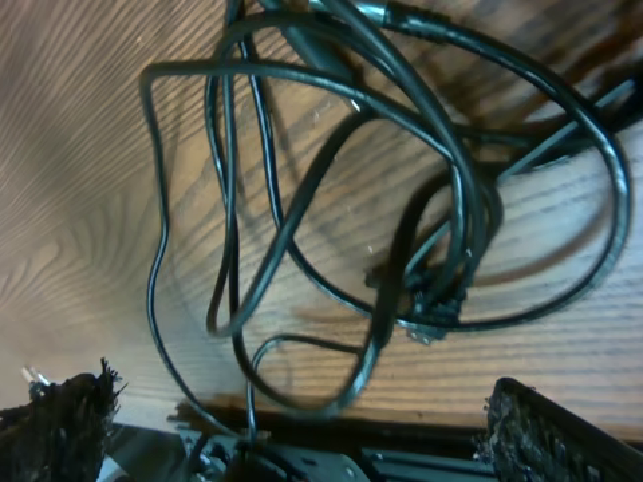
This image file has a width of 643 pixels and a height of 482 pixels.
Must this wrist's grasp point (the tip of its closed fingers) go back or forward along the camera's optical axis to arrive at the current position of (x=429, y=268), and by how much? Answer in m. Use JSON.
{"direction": "forward", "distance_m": 0.078}

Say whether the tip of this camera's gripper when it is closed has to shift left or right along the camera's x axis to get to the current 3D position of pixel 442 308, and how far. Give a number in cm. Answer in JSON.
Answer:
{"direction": "right", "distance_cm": 5.2}

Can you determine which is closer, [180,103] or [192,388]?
[180,103]

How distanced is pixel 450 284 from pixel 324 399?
169 millimetres

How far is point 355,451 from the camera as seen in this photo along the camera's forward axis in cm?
27.4

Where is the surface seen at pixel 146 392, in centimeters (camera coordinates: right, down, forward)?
(-19.4, 16.8, 47.2)

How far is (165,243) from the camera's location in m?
0.264

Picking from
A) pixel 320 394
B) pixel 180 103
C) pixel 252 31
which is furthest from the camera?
pixel 320 394

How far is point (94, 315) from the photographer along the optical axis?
0.405m

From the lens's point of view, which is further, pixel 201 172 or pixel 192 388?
pixel 192 388

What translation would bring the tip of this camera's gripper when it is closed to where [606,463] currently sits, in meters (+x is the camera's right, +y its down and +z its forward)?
(0.044, -0.003, -0.032)

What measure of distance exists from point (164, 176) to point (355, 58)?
0.129m

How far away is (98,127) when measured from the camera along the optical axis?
23.1cm

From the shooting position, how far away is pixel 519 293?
0.173 metres

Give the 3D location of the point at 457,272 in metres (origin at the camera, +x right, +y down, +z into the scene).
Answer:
(0.047, 0.011, 0.153)

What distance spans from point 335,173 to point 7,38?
194 mm

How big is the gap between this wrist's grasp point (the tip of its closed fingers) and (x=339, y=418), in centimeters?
22.3

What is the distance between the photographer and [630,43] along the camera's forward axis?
0.368 ft

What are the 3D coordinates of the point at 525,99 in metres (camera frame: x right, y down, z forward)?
(0.061, -0.042, 0.131)

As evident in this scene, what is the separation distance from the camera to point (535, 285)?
168 millimetres

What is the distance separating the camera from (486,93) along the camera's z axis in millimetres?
134

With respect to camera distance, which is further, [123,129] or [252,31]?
[123,129]

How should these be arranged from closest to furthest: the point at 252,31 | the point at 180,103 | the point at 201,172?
the point at 252,31 → the point at 180,103 → the point at 201,172

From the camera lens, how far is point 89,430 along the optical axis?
8.2cm

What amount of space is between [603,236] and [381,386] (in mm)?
151

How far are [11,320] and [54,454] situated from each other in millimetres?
623

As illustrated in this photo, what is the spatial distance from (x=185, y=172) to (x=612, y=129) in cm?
17.9
